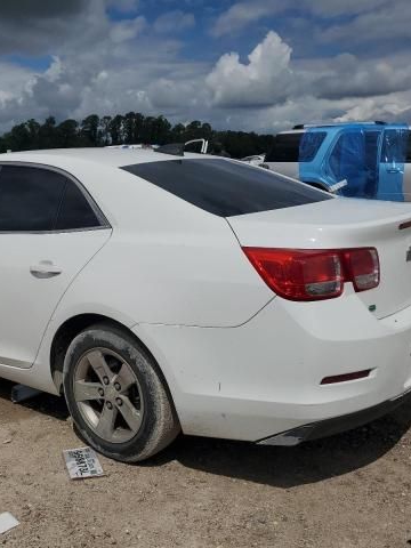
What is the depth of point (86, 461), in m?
3.254
